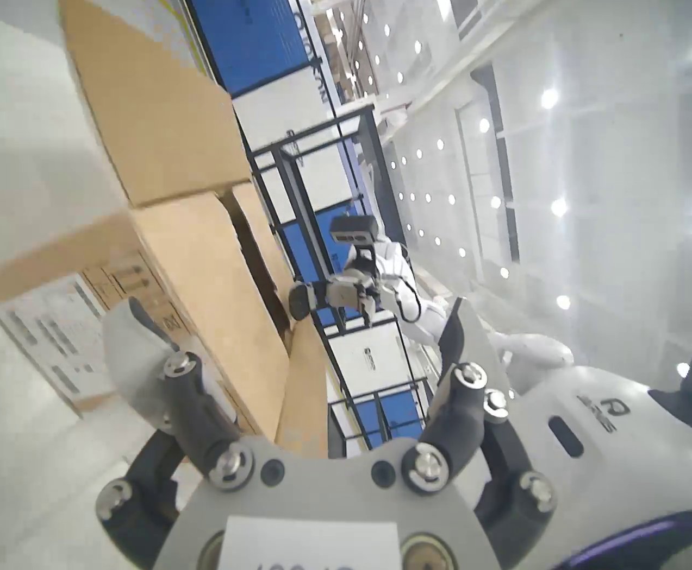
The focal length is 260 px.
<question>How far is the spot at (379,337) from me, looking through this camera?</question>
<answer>3670mm</answer>
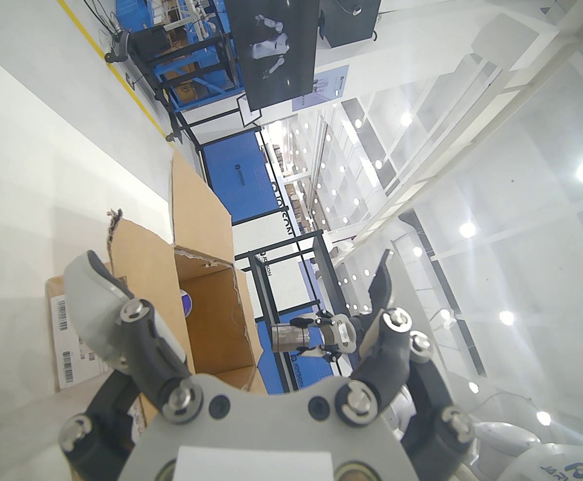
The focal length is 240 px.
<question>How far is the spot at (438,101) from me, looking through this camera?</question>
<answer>4252mm</answer>
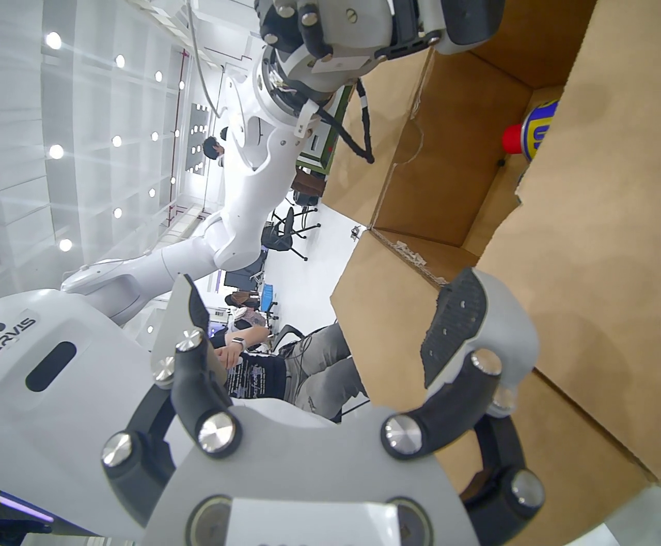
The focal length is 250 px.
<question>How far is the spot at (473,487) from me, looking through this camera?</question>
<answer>63mm</answer>
